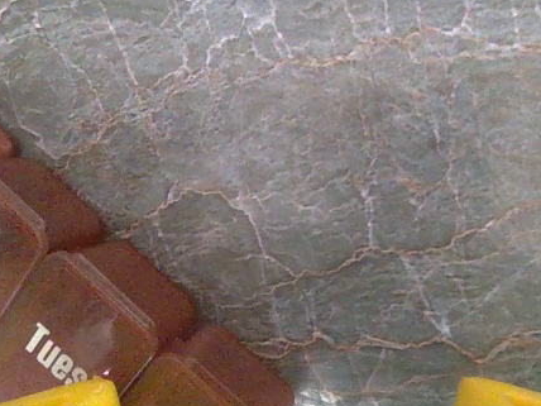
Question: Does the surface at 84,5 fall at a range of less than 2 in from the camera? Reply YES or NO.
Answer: NO

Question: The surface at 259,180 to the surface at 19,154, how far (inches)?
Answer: 2.4 in

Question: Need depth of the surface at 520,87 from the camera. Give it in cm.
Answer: 8.9 cm

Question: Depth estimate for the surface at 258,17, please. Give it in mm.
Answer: 100 mm

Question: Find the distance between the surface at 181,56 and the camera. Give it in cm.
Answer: 10.6 cm

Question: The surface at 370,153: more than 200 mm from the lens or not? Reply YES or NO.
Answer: NO

